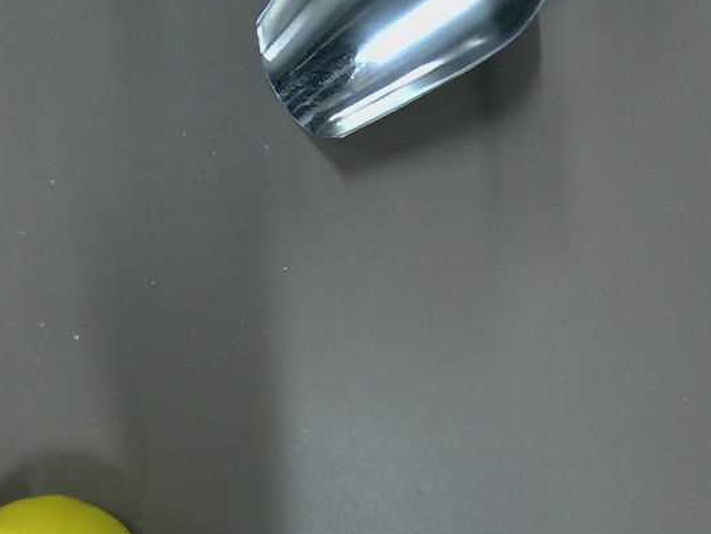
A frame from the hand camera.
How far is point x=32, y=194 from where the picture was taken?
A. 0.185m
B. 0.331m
B. 0.331m
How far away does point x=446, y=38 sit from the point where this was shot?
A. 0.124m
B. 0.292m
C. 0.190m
B. 0.292m
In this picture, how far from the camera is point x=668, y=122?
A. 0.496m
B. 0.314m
B. 0.314m
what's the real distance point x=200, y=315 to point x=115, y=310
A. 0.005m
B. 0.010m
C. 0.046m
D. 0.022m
C. 0.046m
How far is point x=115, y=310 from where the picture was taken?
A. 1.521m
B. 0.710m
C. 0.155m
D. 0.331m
D. 0.331m
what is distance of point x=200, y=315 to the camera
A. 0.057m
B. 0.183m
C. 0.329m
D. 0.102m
C. 0.329m
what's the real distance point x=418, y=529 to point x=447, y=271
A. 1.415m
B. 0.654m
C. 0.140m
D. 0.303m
C. 0.140m
